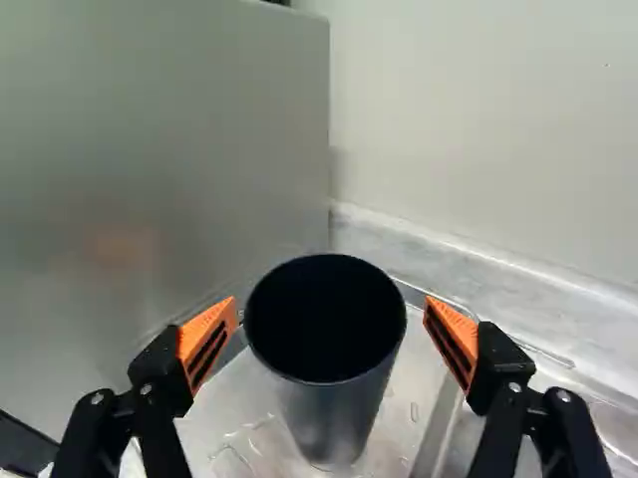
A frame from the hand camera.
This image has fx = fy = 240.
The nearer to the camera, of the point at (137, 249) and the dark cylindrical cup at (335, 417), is the dark cylindrical cup at (335, 417).
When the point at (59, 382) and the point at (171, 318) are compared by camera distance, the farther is the point at (171, 318).
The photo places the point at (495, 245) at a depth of 30.7 cm.
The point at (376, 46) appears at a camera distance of 28.2 cm.
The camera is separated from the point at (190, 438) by 21.6 cm.
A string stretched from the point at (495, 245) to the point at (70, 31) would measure 40.9 cm.
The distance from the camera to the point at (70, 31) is 10.7 cm.
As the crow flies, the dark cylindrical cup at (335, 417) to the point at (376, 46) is 37.1 cm.
